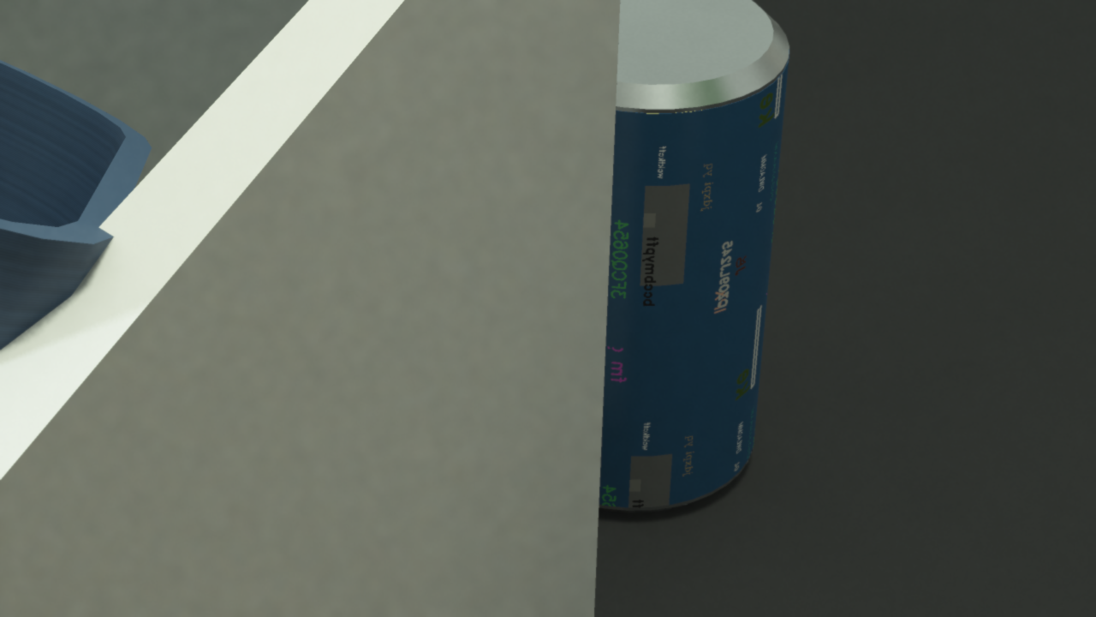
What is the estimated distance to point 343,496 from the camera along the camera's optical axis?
312 mm

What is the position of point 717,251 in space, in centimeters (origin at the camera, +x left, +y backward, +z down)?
(-4.0, -51.2, -1.3)

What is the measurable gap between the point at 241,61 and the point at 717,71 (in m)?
0.113

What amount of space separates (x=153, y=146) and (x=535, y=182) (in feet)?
0.358

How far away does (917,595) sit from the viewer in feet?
1.742

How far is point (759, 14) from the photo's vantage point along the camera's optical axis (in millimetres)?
516

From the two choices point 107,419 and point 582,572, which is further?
point 582,572

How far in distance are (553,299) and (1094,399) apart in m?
0.241

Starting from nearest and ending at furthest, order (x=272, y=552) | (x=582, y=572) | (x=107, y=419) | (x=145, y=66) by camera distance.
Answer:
(x=107, y=419)
(x=272, y=552)
(x=145, y=66)
(x=582, y=572)

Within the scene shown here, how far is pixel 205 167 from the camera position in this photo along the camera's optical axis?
25.9 cm

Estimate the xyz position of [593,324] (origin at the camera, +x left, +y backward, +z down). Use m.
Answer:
(-0.009, -0.449, 0.003)

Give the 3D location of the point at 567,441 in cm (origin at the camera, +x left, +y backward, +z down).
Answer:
(-0.4, -44.5, 2.7)

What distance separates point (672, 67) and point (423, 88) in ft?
0.617

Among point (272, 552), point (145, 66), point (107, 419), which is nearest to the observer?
point (107, 419)

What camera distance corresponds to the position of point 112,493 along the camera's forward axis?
9.27 inches

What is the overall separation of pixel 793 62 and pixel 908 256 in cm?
12.7

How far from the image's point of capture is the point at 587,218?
42.6 cm

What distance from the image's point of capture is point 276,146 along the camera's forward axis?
0.866ft

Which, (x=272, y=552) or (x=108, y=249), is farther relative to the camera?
(x=272, y=552)

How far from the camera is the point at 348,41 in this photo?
287mm

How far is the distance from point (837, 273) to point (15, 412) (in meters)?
0.453

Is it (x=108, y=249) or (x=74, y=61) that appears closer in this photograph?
(x=108, y=249)

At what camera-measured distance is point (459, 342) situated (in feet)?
1.164
